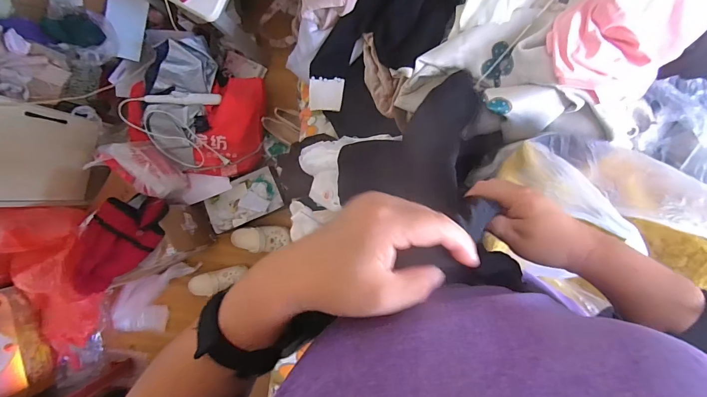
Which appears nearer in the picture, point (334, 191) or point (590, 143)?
point (590, 143)

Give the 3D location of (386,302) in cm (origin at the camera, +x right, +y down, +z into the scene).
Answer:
(1.9, 6.1, 20.9)

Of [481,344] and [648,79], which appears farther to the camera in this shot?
[648,79]

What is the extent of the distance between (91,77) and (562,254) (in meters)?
1.591

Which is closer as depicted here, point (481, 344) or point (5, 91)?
point (481, 344)

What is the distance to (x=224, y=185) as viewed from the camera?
4.338 feet

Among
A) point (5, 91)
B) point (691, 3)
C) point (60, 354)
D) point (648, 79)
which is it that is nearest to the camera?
point (691, 3)

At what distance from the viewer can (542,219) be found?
0.323m

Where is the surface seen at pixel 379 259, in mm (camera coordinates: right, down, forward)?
(15, 36, 210)

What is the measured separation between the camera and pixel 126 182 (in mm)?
1190

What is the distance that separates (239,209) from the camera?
4.505 feet

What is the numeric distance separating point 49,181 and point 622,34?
1.527m

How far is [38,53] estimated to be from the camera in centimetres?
110.4

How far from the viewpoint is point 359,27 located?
31.39 inches

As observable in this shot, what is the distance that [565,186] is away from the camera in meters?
0.468

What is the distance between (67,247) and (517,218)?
1.292 meters

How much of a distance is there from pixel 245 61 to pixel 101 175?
666 millimetres

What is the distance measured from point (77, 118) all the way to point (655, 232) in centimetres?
159.6

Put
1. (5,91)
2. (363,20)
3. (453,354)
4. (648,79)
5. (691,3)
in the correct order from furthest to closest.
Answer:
(5,91) > (363,20) > (648,79) > (691,3) > (453,354)

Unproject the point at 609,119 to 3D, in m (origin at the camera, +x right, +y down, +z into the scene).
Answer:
(0.439, -0.136, 0.616)

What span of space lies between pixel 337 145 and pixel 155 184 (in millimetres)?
708

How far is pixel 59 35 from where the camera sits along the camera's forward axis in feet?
3.937

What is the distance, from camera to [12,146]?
3.363ft
